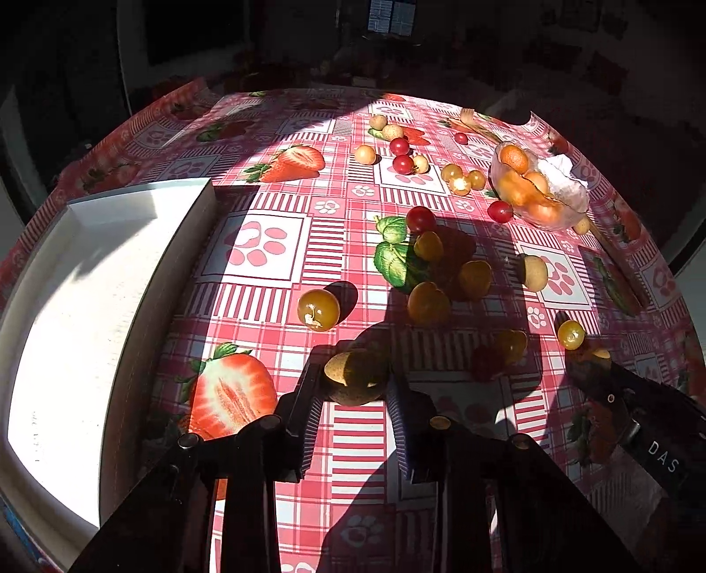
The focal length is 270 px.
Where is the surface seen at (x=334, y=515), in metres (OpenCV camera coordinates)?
(-0.010, 0.098, 0.097)

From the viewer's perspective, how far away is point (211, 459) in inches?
2.40

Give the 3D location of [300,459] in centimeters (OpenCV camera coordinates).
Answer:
(-1.6, 4.5, 6.7)

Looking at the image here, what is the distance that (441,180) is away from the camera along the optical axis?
259mm

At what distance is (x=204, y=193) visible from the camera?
0.530 feet

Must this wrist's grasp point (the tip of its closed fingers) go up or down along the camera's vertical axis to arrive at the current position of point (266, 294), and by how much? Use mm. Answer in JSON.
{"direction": "up", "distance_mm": 39}

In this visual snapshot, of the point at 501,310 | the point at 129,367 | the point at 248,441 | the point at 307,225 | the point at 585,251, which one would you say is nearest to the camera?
the point at 248,441

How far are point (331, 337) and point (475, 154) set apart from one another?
0.347 m

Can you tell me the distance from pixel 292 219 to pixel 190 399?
147mm

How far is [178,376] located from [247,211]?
0.138 metres

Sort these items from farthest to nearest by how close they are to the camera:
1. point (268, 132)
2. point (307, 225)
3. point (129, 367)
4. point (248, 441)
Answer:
point (268, 132) → point (307, 225) → point (129, 367) → point (248, 441)

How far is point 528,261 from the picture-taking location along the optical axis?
0.565 feet

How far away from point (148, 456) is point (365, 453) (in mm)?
117

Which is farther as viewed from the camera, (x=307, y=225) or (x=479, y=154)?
(x=479, y=154)

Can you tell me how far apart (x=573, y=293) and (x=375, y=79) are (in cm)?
179.7

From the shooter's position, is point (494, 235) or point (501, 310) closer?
point (501, 310)

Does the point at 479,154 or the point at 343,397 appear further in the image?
the point at 479,154

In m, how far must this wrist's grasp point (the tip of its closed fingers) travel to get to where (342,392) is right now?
0.022

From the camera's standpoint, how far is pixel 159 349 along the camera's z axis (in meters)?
0.126

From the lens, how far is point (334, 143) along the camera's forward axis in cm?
28.8

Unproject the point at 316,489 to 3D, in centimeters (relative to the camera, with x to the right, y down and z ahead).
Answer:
(-1.8, 8.7, 10.4)

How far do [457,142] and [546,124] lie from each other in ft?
1.035

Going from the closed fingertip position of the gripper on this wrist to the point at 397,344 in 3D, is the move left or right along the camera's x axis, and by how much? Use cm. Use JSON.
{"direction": "right", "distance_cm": 2.3}

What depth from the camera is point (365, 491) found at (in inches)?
4.12

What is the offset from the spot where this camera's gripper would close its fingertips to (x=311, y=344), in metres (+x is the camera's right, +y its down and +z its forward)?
(-0.024, -0.011, 0.015)

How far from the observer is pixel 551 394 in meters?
0.137

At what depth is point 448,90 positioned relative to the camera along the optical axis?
1.514 meters
